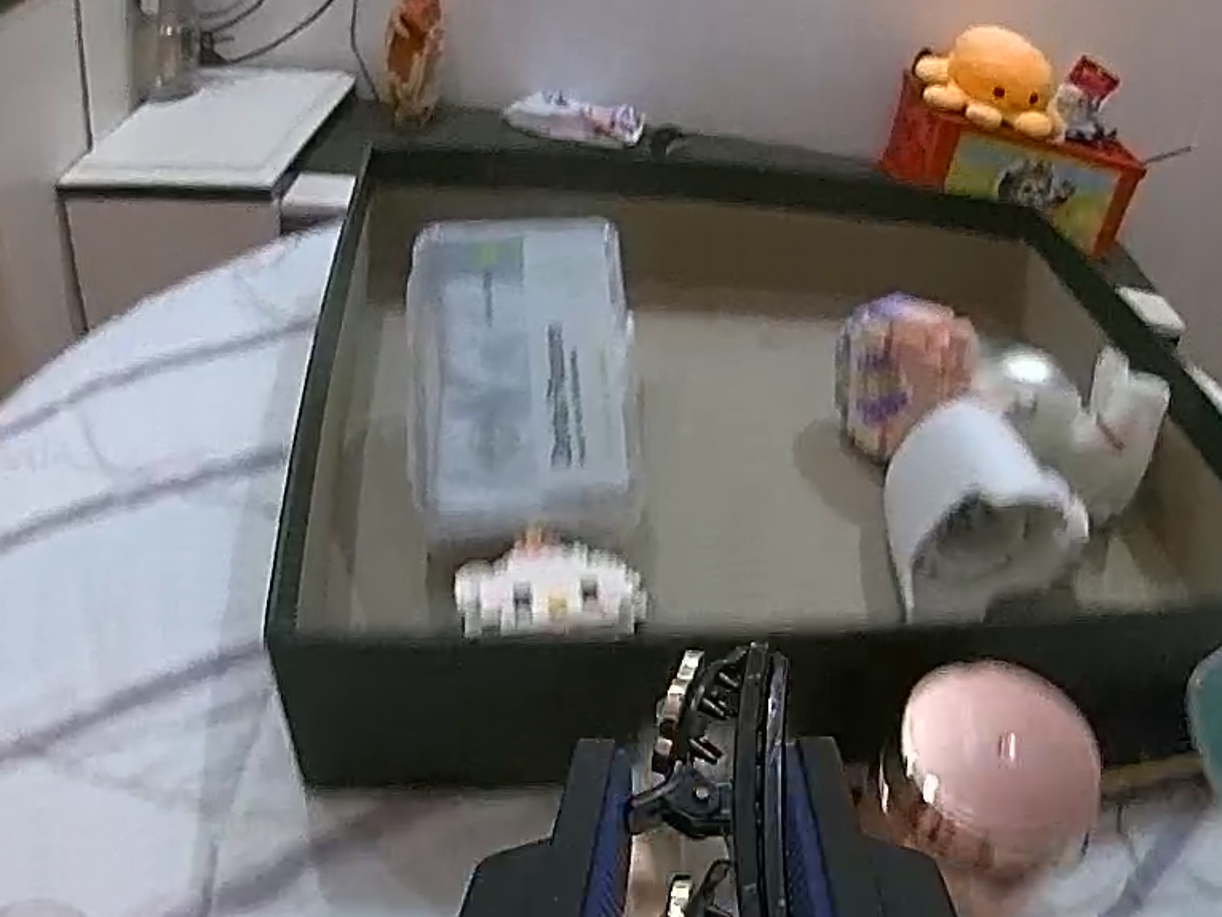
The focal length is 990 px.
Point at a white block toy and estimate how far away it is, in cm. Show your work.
Position in the image: (547, 593)
Edges: (453, 591), (643, 581)
Apparent size = sqrt((643 - 453)**2 + (591 - 581)**2) = 190 px
True size ~ 4.5 cm
Depth = focal length * true size / apparent size = 990 * 4.5 / 190 = 23.4 cm
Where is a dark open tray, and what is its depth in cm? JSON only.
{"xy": [559, 705], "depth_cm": 19.1}
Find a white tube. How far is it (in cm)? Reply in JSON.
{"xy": [983, 489], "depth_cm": 24.5}
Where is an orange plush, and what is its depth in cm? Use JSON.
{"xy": [992, 71], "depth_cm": 114.4}
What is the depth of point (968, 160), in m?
1.210
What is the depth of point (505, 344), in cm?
25.3
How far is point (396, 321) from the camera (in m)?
0.339
